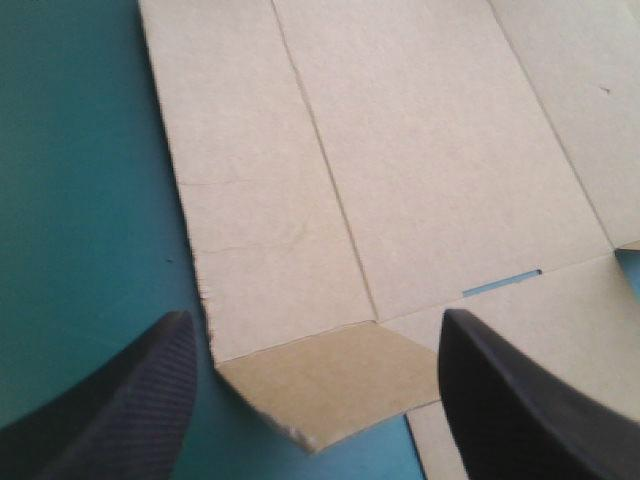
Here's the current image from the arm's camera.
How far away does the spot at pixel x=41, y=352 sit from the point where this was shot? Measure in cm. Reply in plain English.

In this image, the depth of the spot at pixel x=41, y=352 is roughly 25.1 centimetres.

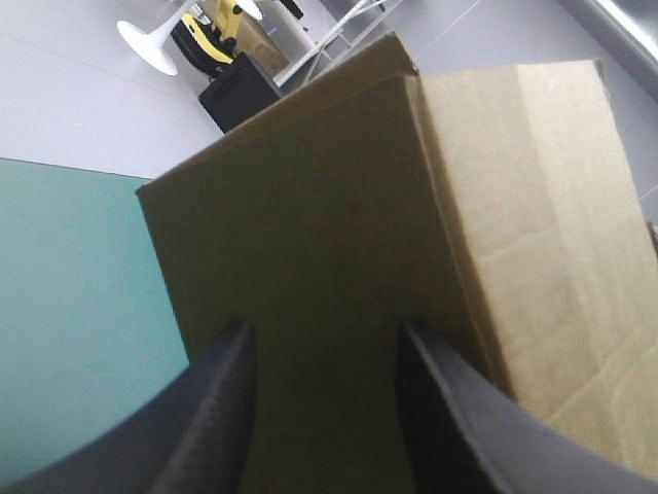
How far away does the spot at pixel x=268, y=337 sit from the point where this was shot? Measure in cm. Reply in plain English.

In this image, the depth of the spot at pixel x=268, y=337 is roughly 14.7 centimetres.

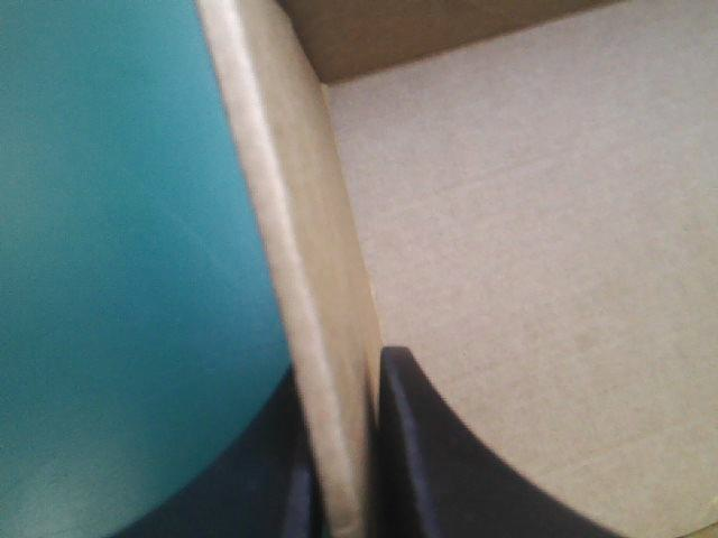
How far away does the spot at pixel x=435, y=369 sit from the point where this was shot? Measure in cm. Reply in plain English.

In this image, the depth of the spot at pixel x=435, y=369 is roughly 17.3 centimetres.

